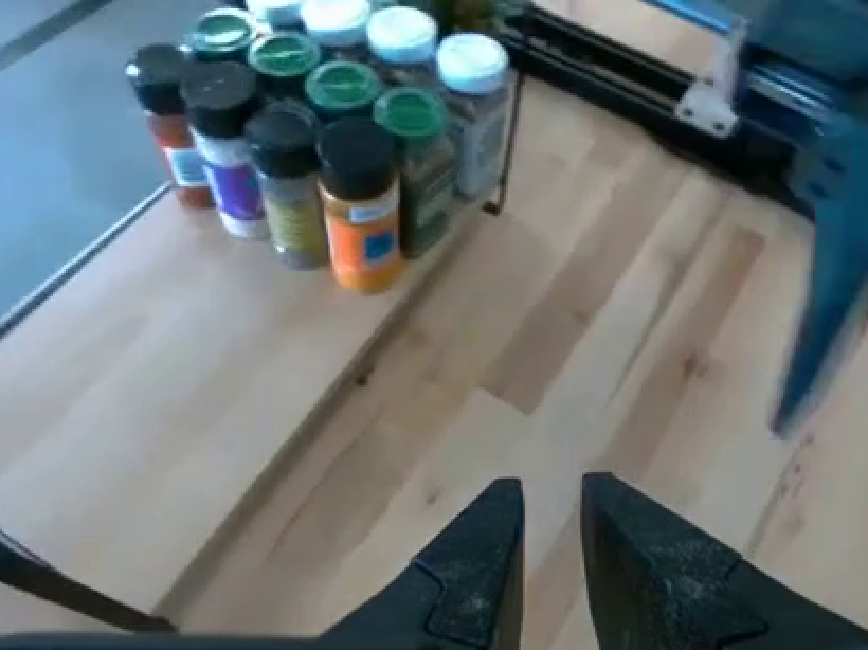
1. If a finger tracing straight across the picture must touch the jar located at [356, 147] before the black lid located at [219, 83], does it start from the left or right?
Right
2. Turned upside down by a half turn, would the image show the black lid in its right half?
Yes
